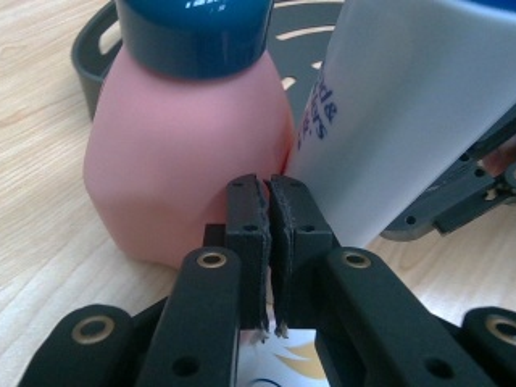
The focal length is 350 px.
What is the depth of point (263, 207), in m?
0.091
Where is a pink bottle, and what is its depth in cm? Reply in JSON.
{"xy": [194, 121], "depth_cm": 9.1}
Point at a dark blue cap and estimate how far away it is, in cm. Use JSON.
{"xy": [195, 39], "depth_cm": 7.7}
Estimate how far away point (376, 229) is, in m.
0.101
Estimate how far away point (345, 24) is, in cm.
8.1
